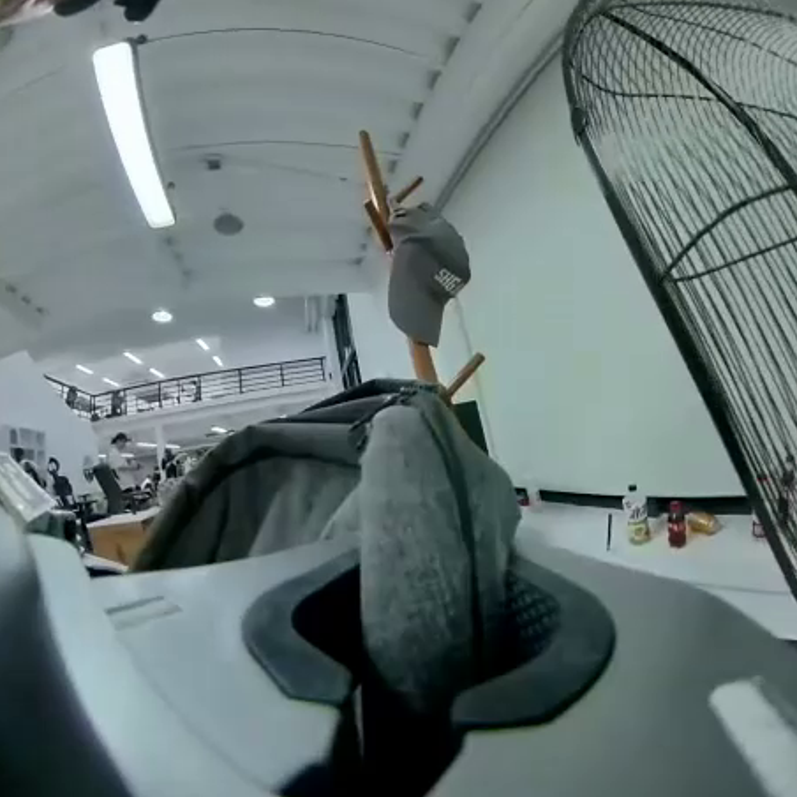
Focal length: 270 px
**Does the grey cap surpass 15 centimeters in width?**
Nope.

